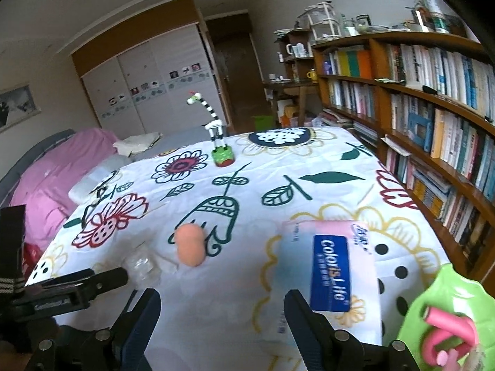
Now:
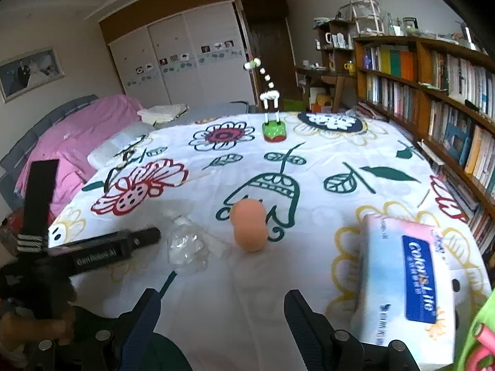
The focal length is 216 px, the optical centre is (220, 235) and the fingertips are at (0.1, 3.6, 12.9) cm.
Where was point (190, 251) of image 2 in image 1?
[143, 271]
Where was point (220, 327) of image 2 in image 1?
[169, 329]
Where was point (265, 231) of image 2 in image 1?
[204, 249]
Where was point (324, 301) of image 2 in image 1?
[253, 302]
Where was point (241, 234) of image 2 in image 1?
[182, 254]
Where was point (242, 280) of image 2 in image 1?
[186, 290]
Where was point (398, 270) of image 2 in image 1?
[306, 267]
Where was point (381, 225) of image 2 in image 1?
[294, 230]
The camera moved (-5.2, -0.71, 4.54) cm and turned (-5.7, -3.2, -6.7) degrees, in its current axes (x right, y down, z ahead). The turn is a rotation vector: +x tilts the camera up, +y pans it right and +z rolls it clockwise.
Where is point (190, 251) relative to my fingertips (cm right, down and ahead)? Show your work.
Match in image 1: (143, 271)
Lens distortion: too large to triangulate
Estimated depth ≈ 20.3 cm
Right of the camera = (x - centre x) · depth / focal length = (190 - 220) · 20.3 / 216 = -2.8 cm
Down from the camera = (y - centre y) · depth / focal length = (251 - 235) · 20.3 / 216 = 1.5 cm
From the fingertips = (right, down, depth) - fingertips = (-2.8, 1.5, 20.3) - (0.1, 3.6, 12.9) = (-2.9, -2.1, 7.4) cm
Between the fingers? no
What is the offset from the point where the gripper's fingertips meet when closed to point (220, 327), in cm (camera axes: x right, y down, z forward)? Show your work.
Match in image 1: (169, 329)
Lens distortion: too large to triangulate
Estimated depth ≈ 17.2 cm
Right of the camera ≈ -0.1 cm
Down from the camera ≈ 7.9 cm
From the fingertips = (right, down, depth) - fingertips = (-0.1, 7.9, 17.2) - (0.1, 3.6, 12.9) = (-0.2, 4.3, 4.3) cm
Between the fingers? no
